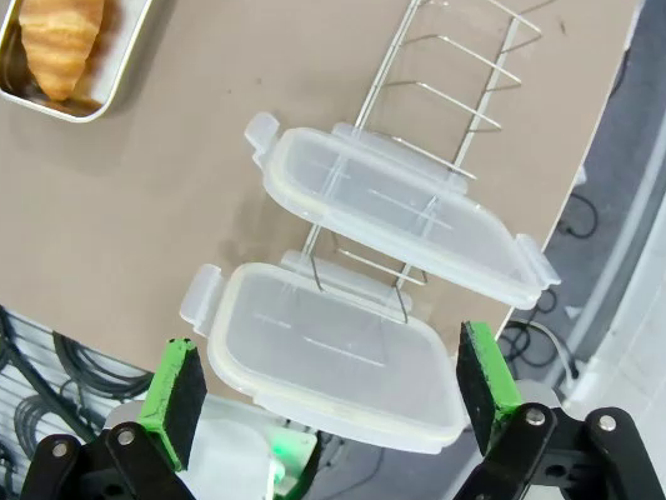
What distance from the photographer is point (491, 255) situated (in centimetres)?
28.1

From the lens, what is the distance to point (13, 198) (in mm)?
361

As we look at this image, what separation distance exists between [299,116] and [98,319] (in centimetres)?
26.7

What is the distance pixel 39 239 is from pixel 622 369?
166.5 centimetres

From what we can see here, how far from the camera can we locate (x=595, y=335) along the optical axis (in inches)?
59.64

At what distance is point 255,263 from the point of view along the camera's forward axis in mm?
384

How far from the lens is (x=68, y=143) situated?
0.35 metres

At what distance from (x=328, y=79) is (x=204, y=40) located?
110mm

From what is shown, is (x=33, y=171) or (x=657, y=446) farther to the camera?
(x=657, y=446)

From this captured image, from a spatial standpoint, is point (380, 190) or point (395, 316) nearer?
point (380, 190)

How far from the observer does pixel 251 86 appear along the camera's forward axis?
1.161ft

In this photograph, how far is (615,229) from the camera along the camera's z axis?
1432 millimetres

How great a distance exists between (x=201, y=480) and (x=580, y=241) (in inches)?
56.19

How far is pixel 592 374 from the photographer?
58.06 inches

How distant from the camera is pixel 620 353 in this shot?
1362 millimetres

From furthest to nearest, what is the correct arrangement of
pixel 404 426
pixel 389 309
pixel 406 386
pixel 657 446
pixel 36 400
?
pixel 657 446
pixel 36 400
pixel 389 309
pixel 406 386
pixel 404 426

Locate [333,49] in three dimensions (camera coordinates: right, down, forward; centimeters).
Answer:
(-0.1, -16.6, 35.2)

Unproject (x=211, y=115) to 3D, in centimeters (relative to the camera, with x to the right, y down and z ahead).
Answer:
(-10.1, -11.1, 35.7)

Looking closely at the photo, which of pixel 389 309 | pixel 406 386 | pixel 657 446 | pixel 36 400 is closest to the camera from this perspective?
pixel 406 386

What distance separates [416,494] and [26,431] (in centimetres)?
156.5

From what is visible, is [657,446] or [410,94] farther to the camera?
[657,446]

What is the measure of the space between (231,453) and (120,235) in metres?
0.37

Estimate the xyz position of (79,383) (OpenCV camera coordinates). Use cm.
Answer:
(-34.7, 18.2, 53.5)
